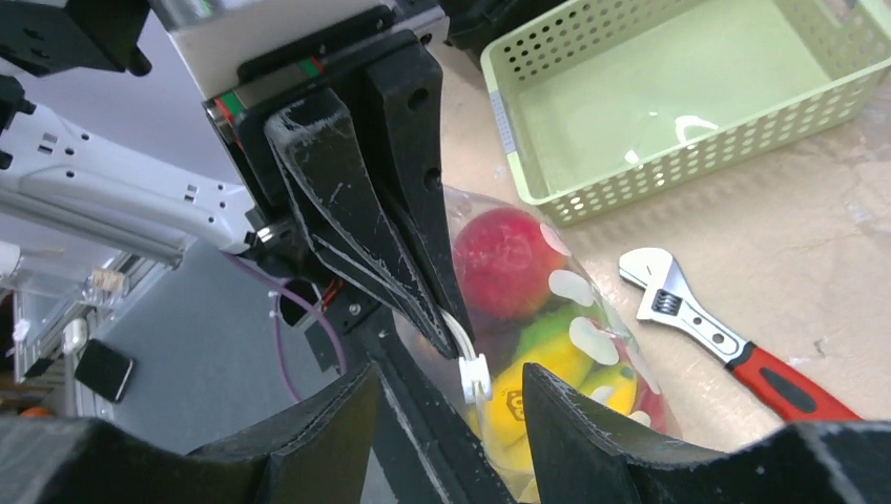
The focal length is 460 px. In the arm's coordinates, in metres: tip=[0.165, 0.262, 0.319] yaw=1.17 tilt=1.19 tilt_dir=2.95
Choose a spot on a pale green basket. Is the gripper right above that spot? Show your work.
Pale green basket: pixel (647, 89)
Spot straight below the gripper: (609, 419)
Error right in the picture ≈ 0.086 m
Error up in the picture ≈ 0.328 m
Picture right, in the arm's axes = (cos(yaw), sin(yaw)) = (cos(1.17), sin(1.17)) = (0.390, 0.921)
Picture up, in the arm's axes = (-sin(yaw), cos(yaw)) = (-0.921, 0.390)
Move = error right * picture right + error up * picture up = 0.086 * (0.390, 0.921) + 0.328 * (-0.921, 0.390) = (-0.269, 0.207) m
New position = tip + move = (0.165, 0.262) + (-0.269, 0.207) = (-0.104, 0.469) m
Length of the move = sqrt((-0.269)^2 + 0.207^2) = 0.339 m
Lined up (within 0.02 m)? 0.339 >= 0.02, so no
